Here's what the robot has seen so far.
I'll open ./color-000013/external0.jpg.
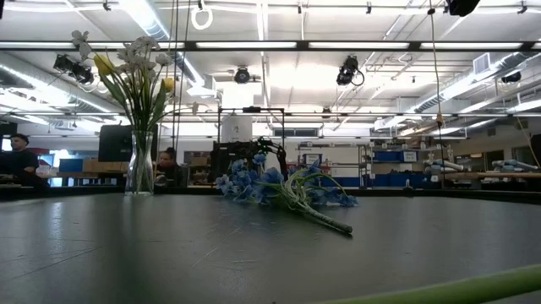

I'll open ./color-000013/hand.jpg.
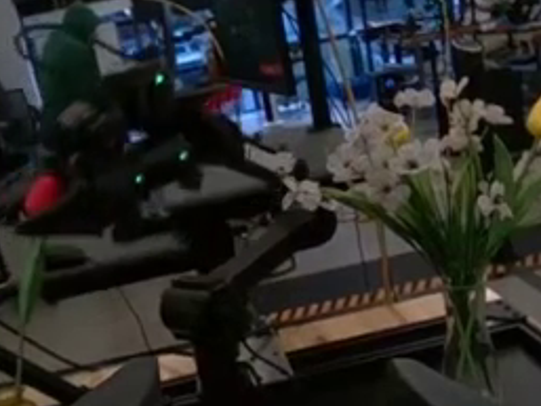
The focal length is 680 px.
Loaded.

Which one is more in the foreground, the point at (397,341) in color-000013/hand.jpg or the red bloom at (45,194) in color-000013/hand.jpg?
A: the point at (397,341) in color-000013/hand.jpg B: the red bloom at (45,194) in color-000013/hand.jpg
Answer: B: the red bloom at (45,194) in color-000013/hand.jpg
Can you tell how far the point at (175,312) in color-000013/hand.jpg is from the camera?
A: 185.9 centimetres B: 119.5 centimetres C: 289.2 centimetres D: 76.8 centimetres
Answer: D: 76.8 centimetres
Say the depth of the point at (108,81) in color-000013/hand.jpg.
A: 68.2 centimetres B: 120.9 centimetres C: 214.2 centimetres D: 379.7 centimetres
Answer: A: 68.2 centimetres
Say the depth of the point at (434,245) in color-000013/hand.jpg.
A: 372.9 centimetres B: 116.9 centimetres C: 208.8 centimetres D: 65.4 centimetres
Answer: D: 65.4 centimetres
